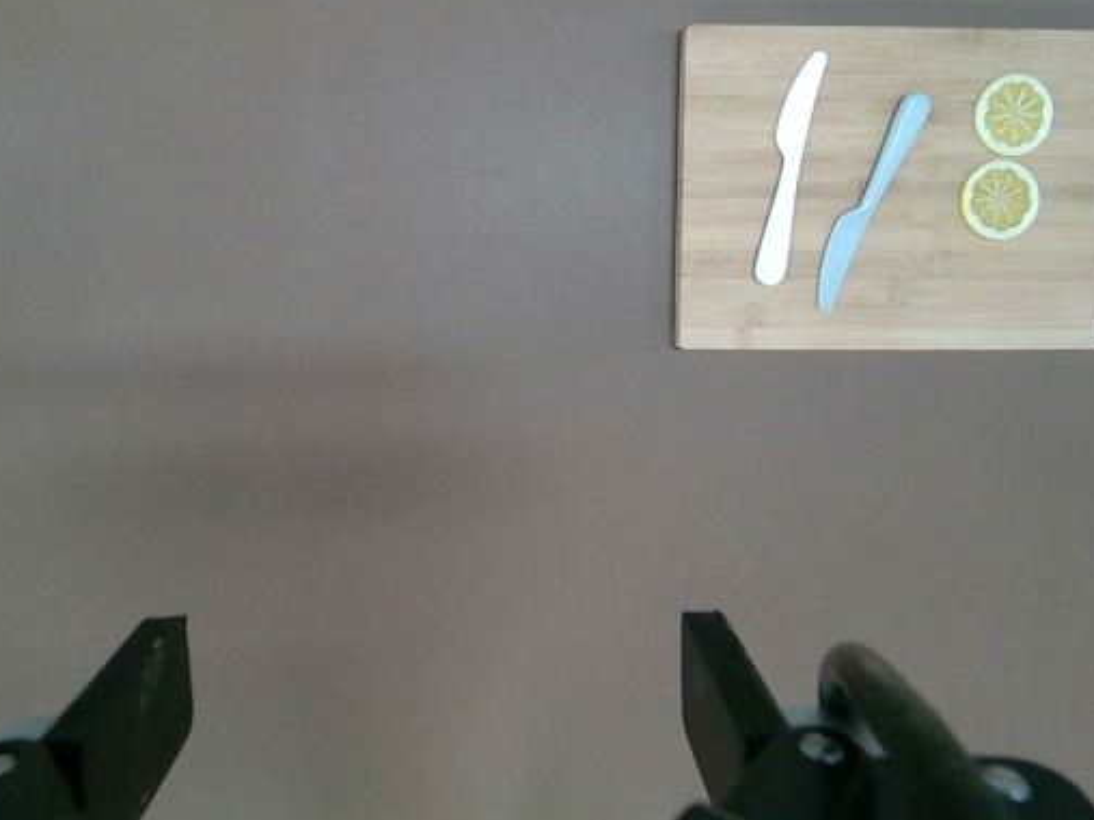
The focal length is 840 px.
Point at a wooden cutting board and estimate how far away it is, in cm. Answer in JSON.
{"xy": [928, 285], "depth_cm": 63.3}
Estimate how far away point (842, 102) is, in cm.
61.8
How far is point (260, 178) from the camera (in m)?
0.62
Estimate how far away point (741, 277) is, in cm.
62.6
